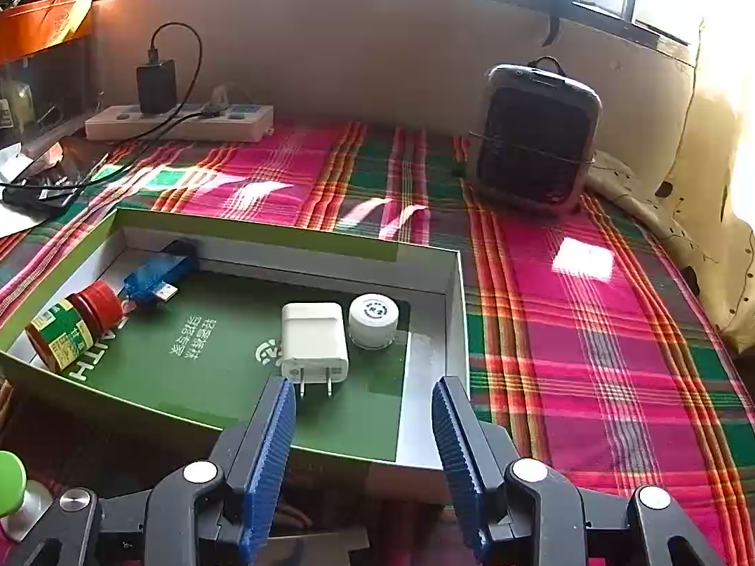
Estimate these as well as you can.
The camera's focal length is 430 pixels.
Camera directions only: what left/right, up/down and forward/back move takes the plaid cloth at (609, 381) to the white cap at (371, 320)? (Unit: meters)
0.149 m to the left, then 0.041 m up, then 0.002 m back.
Looking at the gripper camera image, is the white cap at (371, 320) wider than 0.013 m?
Yes.
